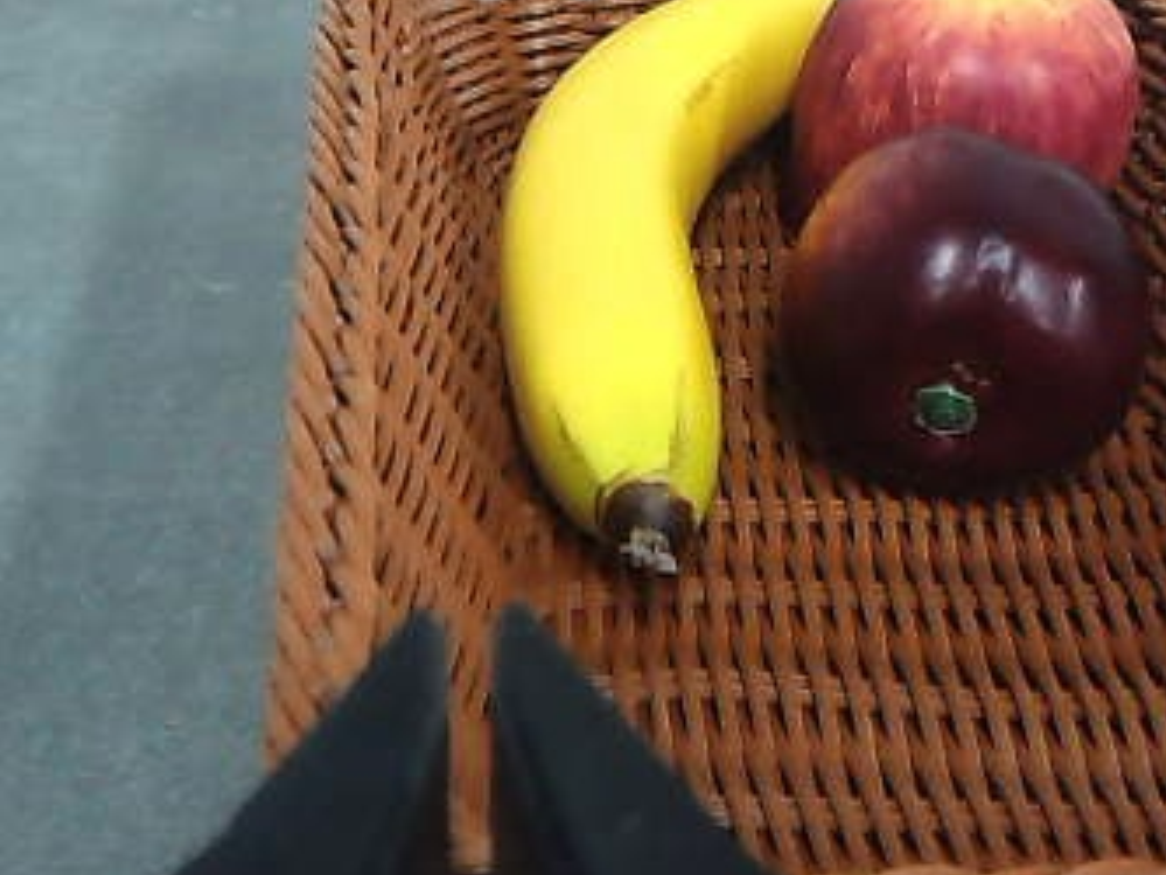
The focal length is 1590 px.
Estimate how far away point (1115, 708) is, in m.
0.253
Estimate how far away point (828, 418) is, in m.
0.286
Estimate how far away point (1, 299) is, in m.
0.365
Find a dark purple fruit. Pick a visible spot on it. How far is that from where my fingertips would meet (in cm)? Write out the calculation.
Where the fingertips would meet: at (483, 656), depth: about 12.3 cm
Dark purple fruit: at (961, 306), depth: about 26.7 cm
Ahead = object depth - fingertip depth = 26.7 - 12.3 = 14.4 cm
Right of the fingertips: about 8.1 cm
Down from the fingertips: about -2.4 cm
Distance = sqrt(ahead^2 + right^2 + down^2) = sqrt(14.4^2 + 8.1^2 + (-2.4)^2) = 16.7 cm
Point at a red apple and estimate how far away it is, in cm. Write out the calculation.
Position in the image: (954, 29)
Edge pixels: (797, 92), (1130, 44)
Size in the image = sqrt((1130 - 797)^2 + (92 - 44)^2) = 336 px
True size: about 6.6 cm
Distance from the camera = focal length * true size / size in the image = 1590 * 6.6 / 336 = 31.2 cm
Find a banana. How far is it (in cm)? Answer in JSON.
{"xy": [621, 159], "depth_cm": 31.7}
